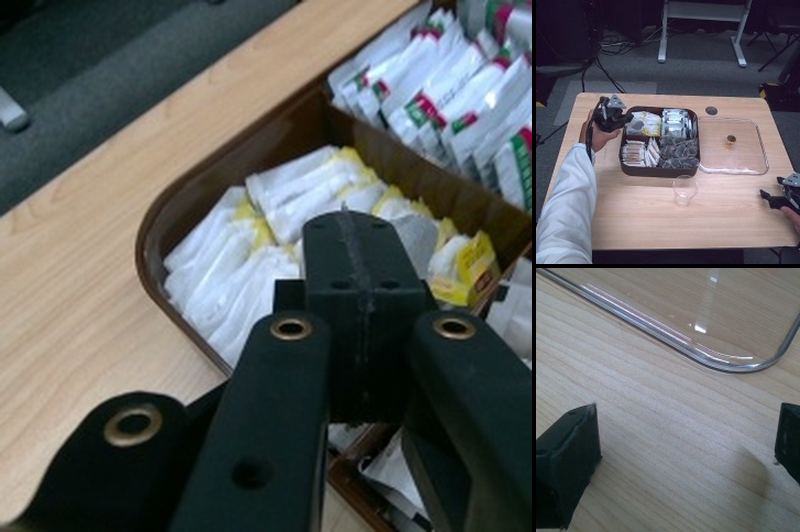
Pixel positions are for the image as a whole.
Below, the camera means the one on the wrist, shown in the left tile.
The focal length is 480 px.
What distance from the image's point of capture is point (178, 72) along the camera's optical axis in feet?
4.914

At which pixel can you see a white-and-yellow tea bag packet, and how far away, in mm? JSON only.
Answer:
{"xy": [446, 266], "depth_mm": 193}

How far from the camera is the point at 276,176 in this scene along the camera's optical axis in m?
0.237

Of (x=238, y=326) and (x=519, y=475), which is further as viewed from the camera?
(x=238, y=326)

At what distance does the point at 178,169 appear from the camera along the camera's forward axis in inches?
12.15

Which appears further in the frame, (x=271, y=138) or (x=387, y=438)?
(x=271, y=138)

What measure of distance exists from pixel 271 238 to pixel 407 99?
92mm

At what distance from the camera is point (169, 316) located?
0.588ft

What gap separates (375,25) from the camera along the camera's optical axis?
0.354 m

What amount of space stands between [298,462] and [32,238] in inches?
11.26

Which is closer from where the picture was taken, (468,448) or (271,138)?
(468,448)

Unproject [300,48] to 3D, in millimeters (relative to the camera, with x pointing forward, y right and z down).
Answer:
(356, 26, -162)

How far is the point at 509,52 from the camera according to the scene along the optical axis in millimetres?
221

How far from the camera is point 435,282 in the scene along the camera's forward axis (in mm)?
188

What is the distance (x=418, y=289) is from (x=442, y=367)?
0.022 meters

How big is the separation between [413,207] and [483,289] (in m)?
0.051

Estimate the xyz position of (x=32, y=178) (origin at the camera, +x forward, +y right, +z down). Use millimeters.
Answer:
(1354, -623, -235)

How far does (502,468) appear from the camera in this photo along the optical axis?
0.051 metres
